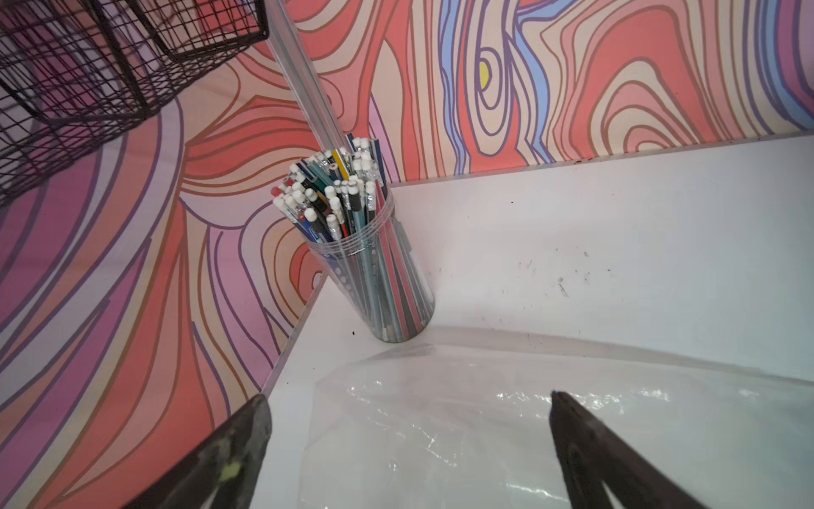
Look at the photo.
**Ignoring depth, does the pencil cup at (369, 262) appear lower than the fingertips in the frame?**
no

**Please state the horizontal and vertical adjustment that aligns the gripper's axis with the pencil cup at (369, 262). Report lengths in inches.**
left 1.3 inches and down 1.0 inches

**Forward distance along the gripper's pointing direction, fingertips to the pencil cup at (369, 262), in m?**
0.143 meters

